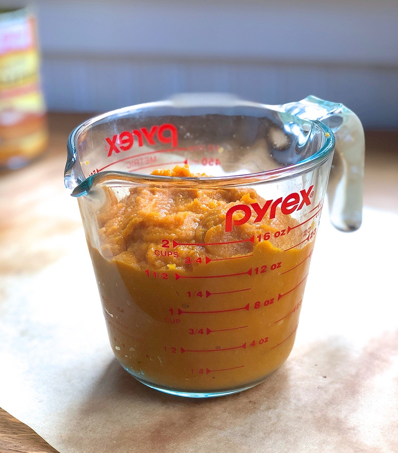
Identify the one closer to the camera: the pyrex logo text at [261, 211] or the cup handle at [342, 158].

The pyrex logo text is in front.

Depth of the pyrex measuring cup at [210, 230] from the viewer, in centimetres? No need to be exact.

37 cm, roughly.

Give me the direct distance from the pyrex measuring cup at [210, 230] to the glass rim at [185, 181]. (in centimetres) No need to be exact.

Estimated: 3 cm.

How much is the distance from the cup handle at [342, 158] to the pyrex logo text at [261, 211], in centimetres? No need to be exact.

My estimate is 9 cm.

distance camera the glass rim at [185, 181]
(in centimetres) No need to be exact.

It's 35 cm away.

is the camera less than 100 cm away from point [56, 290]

yes

